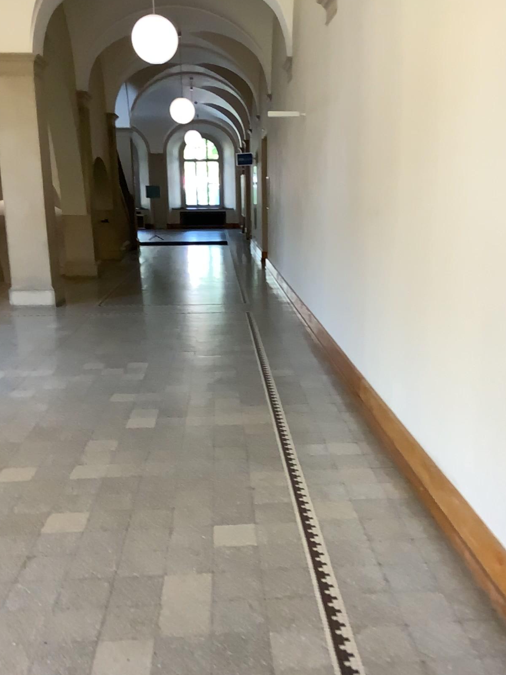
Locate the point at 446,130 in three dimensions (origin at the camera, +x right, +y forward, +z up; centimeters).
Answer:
(88, 305, 94)

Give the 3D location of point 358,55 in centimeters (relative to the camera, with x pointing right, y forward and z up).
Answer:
(76, 486, 204)

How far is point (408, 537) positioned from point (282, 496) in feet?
2.32

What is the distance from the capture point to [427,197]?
3.34m

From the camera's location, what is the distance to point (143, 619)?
8.03 feet

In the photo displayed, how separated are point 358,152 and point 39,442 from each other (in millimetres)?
2982

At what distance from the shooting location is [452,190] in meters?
2.98

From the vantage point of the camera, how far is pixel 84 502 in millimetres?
3394

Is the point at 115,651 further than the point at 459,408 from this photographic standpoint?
No

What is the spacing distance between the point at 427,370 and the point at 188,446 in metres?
1.58

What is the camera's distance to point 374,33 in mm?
4349

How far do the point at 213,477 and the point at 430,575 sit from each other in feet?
4.52

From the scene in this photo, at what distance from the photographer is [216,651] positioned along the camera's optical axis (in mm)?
2270

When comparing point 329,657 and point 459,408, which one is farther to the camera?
point 459,408

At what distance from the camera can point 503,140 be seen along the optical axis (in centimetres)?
243

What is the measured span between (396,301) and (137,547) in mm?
2058

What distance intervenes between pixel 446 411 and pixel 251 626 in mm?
1341

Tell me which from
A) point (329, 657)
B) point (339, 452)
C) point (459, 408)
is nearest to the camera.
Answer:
point (329, 657)

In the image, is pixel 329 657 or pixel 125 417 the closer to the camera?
pixel 329 657

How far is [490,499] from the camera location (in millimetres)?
2607

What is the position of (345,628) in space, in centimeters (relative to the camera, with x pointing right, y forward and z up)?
(33, 238, -105)

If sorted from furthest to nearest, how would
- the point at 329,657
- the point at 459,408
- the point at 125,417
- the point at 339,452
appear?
the point at 125,417, the point at 339,452, the point at 459,408, the point at 329,657

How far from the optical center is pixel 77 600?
2573 millimetres
